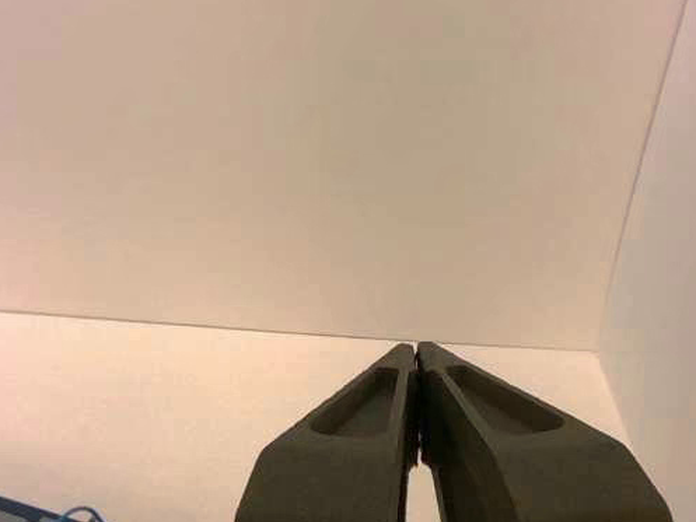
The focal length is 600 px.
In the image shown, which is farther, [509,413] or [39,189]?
[39,189]

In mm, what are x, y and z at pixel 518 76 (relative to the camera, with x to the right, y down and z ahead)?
(174, -188, 597)

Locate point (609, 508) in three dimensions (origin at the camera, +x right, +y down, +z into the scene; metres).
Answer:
(0.031, 0.029, 0.068)

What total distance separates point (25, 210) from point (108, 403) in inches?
9.78

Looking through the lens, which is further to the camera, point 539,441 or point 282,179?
point 282,179

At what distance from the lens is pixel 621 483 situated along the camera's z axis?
7.1 centimetres

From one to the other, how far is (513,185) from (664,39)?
0.204m

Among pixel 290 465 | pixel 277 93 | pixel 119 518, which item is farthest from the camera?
pixel 277 93

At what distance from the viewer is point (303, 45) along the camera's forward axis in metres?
0.600

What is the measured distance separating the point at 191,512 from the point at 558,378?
0.433 m

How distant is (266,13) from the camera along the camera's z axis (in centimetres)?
58.8

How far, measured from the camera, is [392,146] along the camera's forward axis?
64.0 cm

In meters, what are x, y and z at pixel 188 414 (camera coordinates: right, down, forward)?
(-0.170, 0.166, 0.647)

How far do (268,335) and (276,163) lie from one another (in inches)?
9.00

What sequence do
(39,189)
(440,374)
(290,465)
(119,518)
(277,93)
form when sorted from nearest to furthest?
(290,465) < (440,374) < (119,518) < (277,93) < (39,189)

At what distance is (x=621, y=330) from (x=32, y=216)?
0.694 meters

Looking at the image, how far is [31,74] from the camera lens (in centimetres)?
63.5

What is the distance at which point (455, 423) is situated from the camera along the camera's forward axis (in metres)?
0.095

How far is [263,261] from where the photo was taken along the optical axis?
0.718 metres

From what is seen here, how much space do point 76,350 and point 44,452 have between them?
0.157m

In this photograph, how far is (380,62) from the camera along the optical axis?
0.600 meters

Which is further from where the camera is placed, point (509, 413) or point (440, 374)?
point (440, 374)

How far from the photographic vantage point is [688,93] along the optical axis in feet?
1.785
